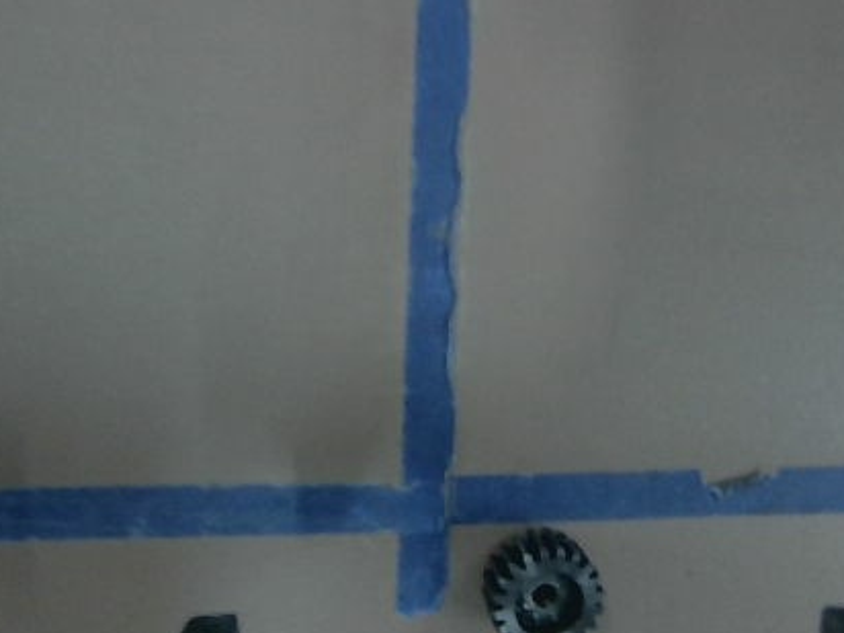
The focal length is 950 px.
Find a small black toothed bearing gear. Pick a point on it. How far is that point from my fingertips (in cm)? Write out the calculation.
Where the fingertips would meet: pixel (523, 630), depth ~ 16.0 cm
Small black toothed bearing gear: pixel (541, 588), depth ~ 16.3 cm
Ahead = object depth - fingertip depth = 16.3 - 16.0 = 0.3 cm
Right of the fingertips ~ 0.3 cm
Down from the fingertips ~ -0.6 cm
Straight-line distance = sqrt(ahead**2 + right**2 + down**2) = sqrt(0.3**2 + 0.3**2 + (-0.6)**2) = 0.7 cm
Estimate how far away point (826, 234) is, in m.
0.165
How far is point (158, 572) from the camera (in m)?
0.155
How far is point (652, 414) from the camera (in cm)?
16.3
